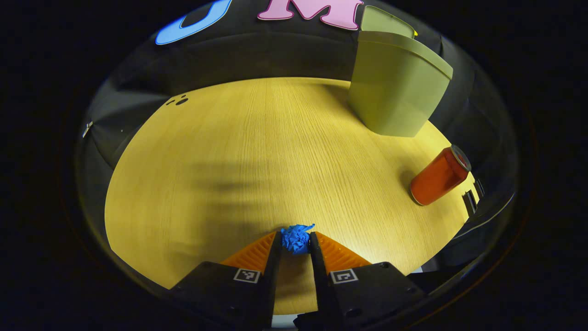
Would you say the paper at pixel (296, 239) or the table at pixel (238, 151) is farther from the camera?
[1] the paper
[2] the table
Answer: 2
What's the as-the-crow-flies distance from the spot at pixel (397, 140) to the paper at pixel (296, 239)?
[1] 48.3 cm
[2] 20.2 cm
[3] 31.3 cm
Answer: 3
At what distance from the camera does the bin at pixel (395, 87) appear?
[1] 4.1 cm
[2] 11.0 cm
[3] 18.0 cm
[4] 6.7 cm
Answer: 3
